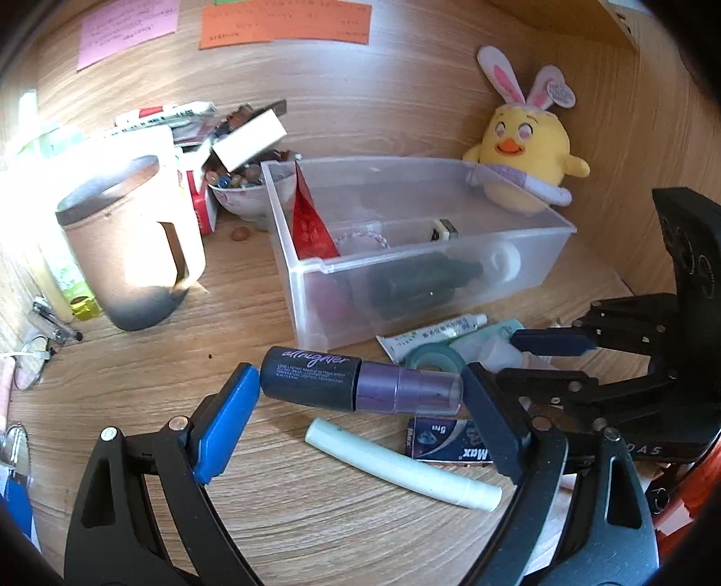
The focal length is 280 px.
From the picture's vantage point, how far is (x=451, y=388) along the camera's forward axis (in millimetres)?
105

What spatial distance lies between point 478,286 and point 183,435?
0.202 m

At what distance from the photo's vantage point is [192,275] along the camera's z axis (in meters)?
0.159

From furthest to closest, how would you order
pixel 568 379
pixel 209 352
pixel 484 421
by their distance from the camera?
pixel 209 352 > pixel 568 379 > pixel 484 421

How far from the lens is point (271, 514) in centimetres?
10.0

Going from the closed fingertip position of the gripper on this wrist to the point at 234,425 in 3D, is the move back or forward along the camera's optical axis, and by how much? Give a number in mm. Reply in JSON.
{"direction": "back", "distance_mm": 48}

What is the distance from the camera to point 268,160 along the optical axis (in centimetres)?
27.3

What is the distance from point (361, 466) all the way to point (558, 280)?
28.7 centimetres

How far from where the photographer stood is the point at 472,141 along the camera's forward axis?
40.4 centimetres

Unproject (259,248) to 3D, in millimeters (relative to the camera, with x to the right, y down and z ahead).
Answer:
(-98, -42, 256)

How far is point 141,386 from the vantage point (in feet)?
0.450

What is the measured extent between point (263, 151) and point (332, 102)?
124mm

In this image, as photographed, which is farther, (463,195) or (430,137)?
(430,137)

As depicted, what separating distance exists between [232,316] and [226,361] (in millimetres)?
40

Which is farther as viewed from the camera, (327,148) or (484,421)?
(327,148)

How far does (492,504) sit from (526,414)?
0.073 metres

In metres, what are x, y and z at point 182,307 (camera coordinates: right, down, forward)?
(-0.145, 0.012, 0.193)

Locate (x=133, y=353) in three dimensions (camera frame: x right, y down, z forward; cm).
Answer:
(-17.1, 4.7, 15.3)

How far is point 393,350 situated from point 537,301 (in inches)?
6.50

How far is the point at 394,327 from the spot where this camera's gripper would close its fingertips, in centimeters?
6.5

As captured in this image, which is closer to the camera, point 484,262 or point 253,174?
point 484,262

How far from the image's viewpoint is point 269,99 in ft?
0.875

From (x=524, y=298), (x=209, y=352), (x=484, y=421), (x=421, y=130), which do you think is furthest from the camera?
(x=421, y=130)

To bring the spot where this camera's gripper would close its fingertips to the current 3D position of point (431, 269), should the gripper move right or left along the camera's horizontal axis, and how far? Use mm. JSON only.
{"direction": "right", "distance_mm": 41}

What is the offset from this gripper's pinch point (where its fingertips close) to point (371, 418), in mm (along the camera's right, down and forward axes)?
(6, 37, 16)

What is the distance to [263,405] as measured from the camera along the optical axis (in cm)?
14.6

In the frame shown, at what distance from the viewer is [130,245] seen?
128 mm
